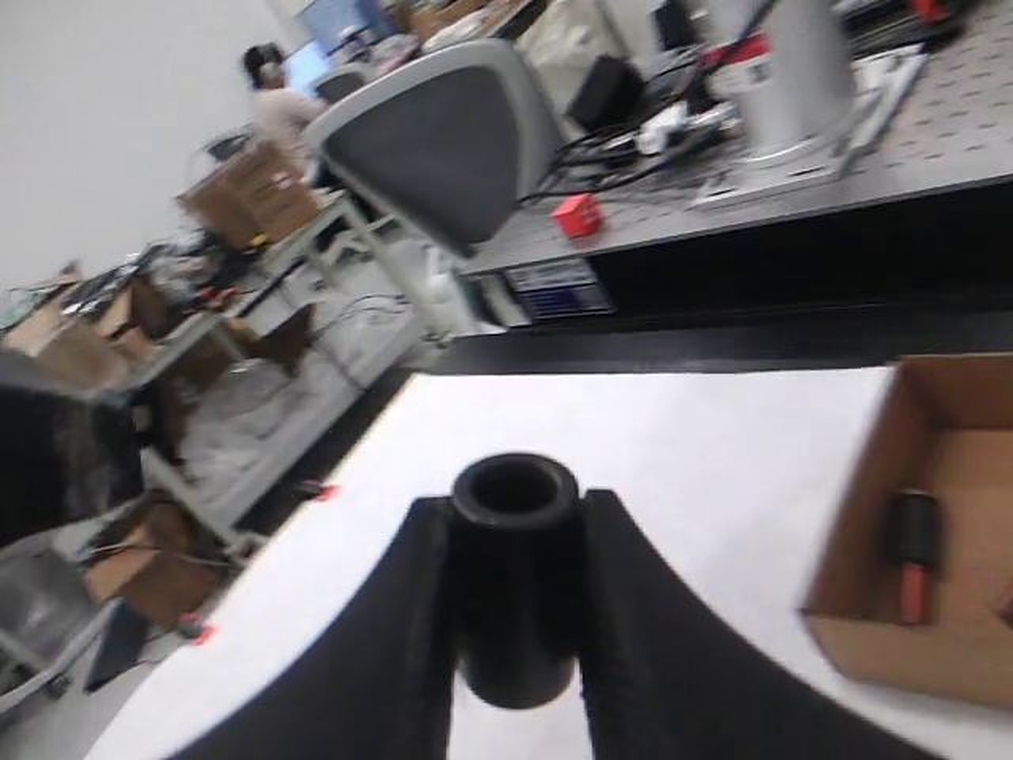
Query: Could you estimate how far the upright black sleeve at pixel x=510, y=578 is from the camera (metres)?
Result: 0.099 metres.
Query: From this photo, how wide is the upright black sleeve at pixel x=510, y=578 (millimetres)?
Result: I'd estimate 17 millimetres.
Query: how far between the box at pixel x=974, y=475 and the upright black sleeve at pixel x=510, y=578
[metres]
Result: Estimated: 0.377 metres.
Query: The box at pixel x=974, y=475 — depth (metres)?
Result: The box at pixel x=974, y=475 sits about 0.394 metres away.
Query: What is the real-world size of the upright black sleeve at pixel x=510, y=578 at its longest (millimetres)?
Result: Roughly 35 millimetres.
